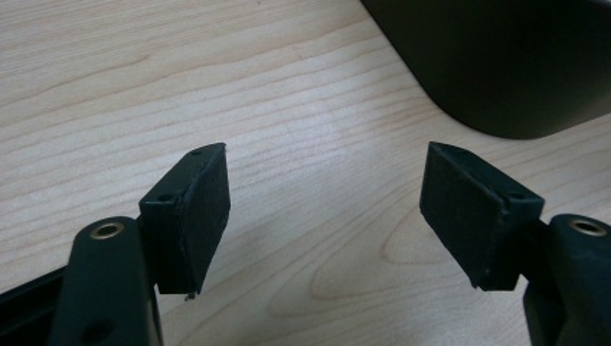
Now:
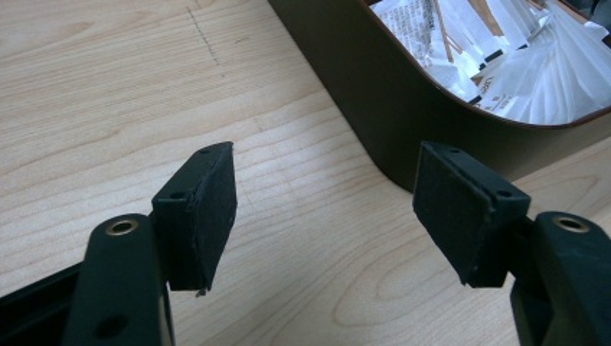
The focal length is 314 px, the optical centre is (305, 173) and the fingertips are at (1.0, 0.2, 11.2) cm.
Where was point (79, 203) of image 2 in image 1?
[109, 127]
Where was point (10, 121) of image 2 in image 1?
[38, 45]
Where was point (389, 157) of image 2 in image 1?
[445, 89]
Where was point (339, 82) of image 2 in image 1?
[387, 11]
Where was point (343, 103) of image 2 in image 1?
[392, 32]
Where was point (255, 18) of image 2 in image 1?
out of view
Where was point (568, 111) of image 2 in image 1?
out of view
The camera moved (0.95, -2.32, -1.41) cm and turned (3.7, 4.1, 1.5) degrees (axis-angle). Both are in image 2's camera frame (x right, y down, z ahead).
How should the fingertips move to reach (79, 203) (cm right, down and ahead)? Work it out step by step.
Match in image 1: (109, 127)
Lens distortion: small
With the camera's turn undone = (109, 127) rotated by (-3.7, -4.1, -1.5) degrees = (77, 151)
Parallax in y = 151 - 203 = -52 px
Pixels from centre = 151 - 173 = -22 px
Depth = (focal length × move down - pixels from centre × move ahead) / parallax = (314 × (-2.32) - (-22) × (-1.41)) / (-52) = (-728.48 - 31.02) / (-52) = -759.5 / (-52) = 14.6 cm
Right of the camera = (x - centre x) × depth / focal length = (79 - 305) × 14.6 / 314 = -10.5 cm
Down from the camera = (y - centre y) × depth / focal length = (203 - 173) × 14.6 / 314 = 1.4 cm
Offset = (right, down, depth) - fingertips = (-10.5, 1.4, 14.6) - (1.0, 0.2, 11.2) = (-11.5, 1.2, 3.4) cm
Between the fingers? no
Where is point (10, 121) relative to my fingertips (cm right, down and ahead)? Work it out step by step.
Match in image 1: (38, 45)
Lens distortion: small
With the camera's turn undone = (38, 45) rotated by (-3.7, -4.1, -1.5) degrees = (1, 68)
Parallax in y = 68 - 121 = -53 px
Pixels from centre = 68 - 173 = -105 px
Depth = (focal length × move down - pixels from centre × move ahead) / parallax = (314 × (-2.32) - (-105) × (-1.41)) / (-53) = (-728.48 - 148.05) / (-53) = -876.53 / (-53) = 16.5 cm
Right of the camera ≈ -15.7 cm
Down from the camera ≈ -2.7 cm
Offset = (right, down, depth) - fingertips = (-15.7, -2.7, 16.5) - (1.0, 0.2, 11.2) = (-16.7, -2.9, 5.3) cm
Between the fingers? no
